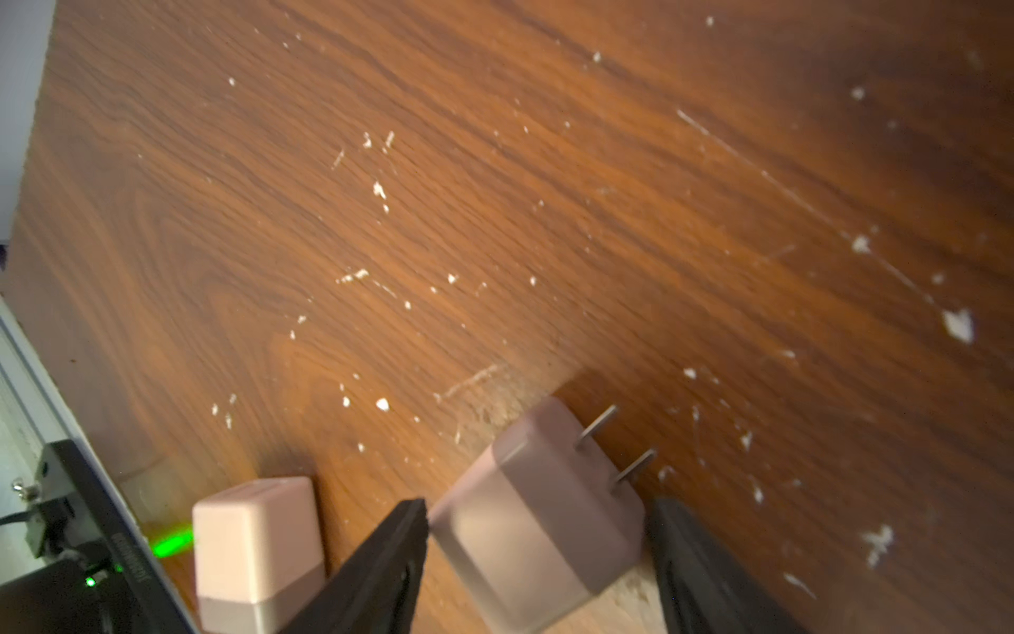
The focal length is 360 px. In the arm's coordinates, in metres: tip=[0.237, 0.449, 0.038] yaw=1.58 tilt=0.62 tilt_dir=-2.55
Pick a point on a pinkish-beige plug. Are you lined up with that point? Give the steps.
Pinkish-beige plug: pixel (543, 522)
Spot straight below the gripper: (536, 524)
Gap right in the picture ≈ 0.006 m
Gap up in the picture ≈ 0.007 m
Picture right, in the arm's axes = (cos(yaw), sin(yaw)) = (cos(1.58), sin(1.58)) = (-0.009, 1.000)
Picture up, in the arm's axes = (-sin(yaw), cos(yaw)) = (-1.000, -0.009)
Move = gap right * picture right + gap up * picture up = 0.006 * (-0.009, 1.000) + 0.007 * (-1.000, -0.009) = (-0.007, 0.006) m
New position = tip + move = (0.237, 0.449) + (-0.007, 0.006) = (0.230, 0.455) m
Length of the move = sqrt((-0.007)^2 + 0.006^2) = 0.009 m
Lined up (within 0.02 m)? 0.009 < 0.02, so yes
